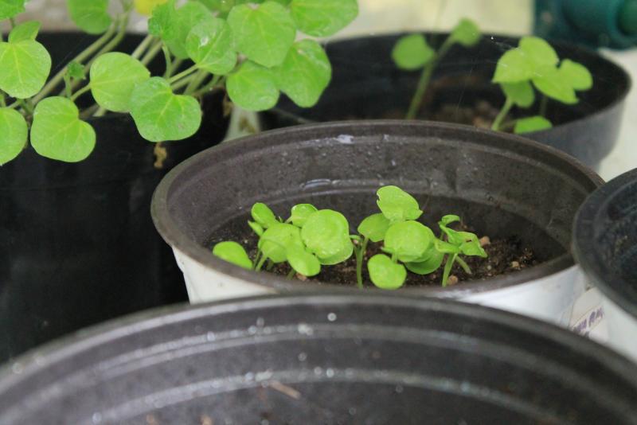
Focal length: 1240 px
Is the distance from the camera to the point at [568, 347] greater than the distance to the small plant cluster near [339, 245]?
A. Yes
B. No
B.

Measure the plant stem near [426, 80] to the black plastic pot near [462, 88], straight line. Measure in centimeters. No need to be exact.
2 centimeters

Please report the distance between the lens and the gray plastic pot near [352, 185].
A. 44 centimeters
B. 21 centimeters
A.

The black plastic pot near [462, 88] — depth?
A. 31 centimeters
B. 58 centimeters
B.

